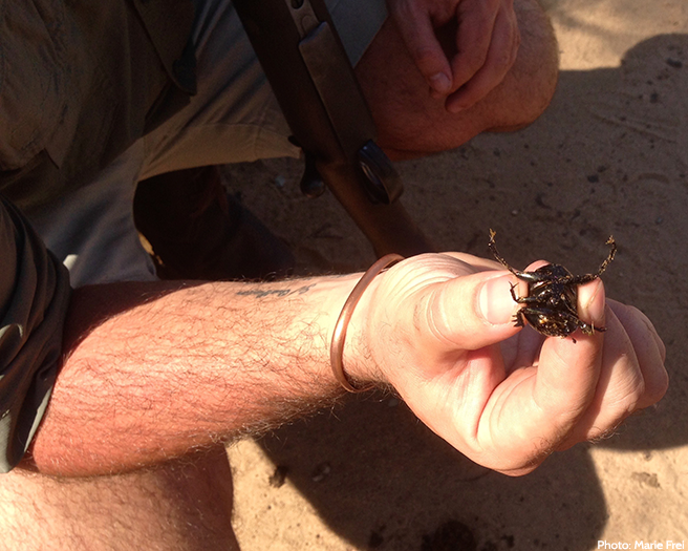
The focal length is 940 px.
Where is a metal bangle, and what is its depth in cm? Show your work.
Position in the image: (347, 318)
Endpoints: (336, 378), (385, 255)
Size in the image = √((385 − 336)² + (378 − 255)²) = 132 px
True size ≈ 6.3 cm
Depth = focal length × true size / size in the image = 940 × 6.3 / 132 = 44.9 cm
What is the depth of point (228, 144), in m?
0.644
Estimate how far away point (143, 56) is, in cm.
57.1
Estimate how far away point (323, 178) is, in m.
0.636
